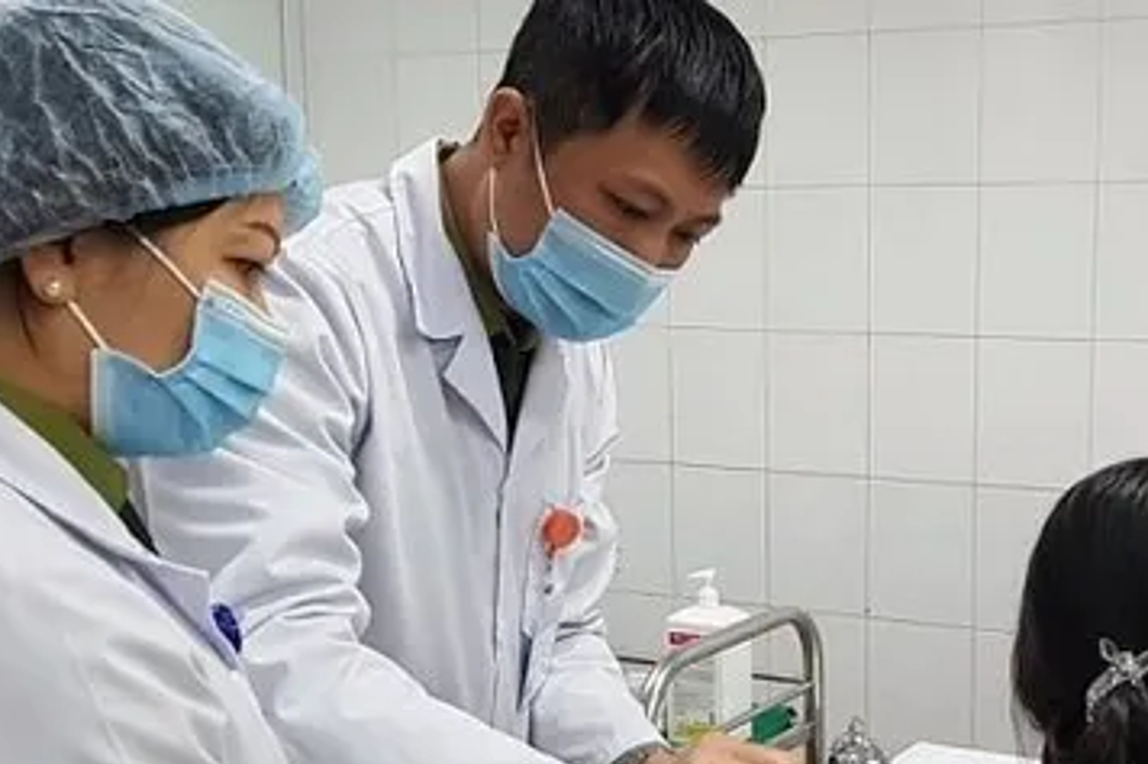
**Which one is closer up, the hand sanitizer bottle or the blue face mask at column 191, row 382?**
blue face mask

**How far into the scene is the white lab coat at column 417, row 562, counting from the camera in meters? A rough figure will do. Leave out the unit.**
2.2

**Measure the white lab coat at column 417, row 562 to the blue face mask at column 191, row 382, straight line. [meters] A rough figure will do. Leave out the unit.**
0.5

**What is the real-world size of the hand sanitizer bottle at its longest in meters? A rough figure will do. Leave out the unit.**
0.2

